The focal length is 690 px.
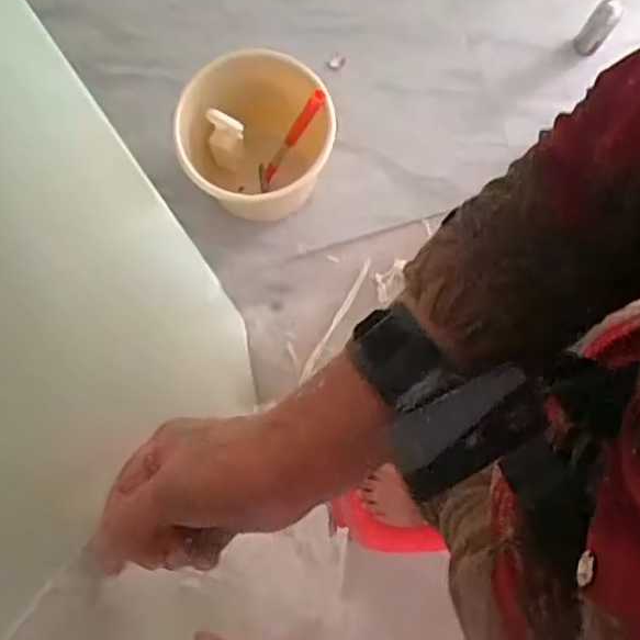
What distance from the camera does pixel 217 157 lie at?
168.0 cm

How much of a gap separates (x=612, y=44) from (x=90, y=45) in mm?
1390

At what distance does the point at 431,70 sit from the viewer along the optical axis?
1848mm

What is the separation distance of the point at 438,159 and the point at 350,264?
13.70 inches

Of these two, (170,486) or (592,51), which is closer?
(170,486)

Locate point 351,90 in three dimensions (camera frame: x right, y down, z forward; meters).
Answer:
(0.085, -0.618, 1.833)

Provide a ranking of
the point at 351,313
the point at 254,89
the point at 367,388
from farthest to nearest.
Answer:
the point at 351,313 → the point at 254,89 → the point at 367,388

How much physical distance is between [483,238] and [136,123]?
1775 millimetres

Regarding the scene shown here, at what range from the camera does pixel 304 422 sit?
32.6 cm

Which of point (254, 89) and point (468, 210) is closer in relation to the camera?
point (468, 210)

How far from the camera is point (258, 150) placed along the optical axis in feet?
5.576

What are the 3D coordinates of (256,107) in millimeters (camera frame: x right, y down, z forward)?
(-149, -499, 1593)

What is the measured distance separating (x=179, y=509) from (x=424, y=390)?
131 mm

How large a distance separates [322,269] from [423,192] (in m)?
0.324

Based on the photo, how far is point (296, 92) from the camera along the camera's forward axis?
5.166 feet

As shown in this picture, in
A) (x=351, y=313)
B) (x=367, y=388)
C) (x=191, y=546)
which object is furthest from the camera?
(x=351, y=313)

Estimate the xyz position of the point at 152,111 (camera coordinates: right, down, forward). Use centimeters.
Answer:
(-46.9, -58.3, 189.7)

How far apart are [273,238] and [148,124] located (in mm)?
518

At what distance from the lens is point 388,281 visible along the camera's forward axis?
1.739m

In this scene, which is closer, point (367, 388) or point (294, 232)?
point (367, 388)

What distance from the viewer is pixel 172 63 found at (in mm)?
1864

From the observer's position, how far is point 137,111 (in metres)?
1.892

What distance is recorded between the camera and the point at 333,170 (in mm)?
1778
